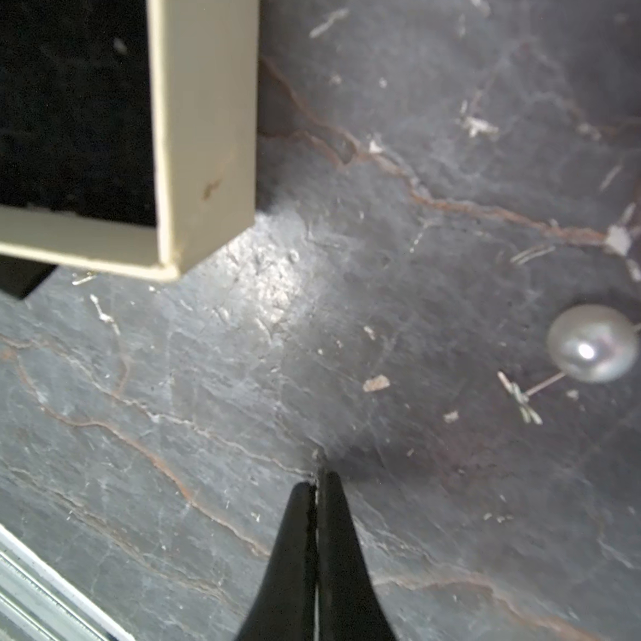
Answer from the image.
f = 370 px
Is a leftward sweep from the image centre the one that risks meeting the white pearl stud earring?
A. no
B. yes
A. no
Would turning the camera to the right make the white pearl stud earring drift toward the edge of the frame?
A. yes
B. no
B. no
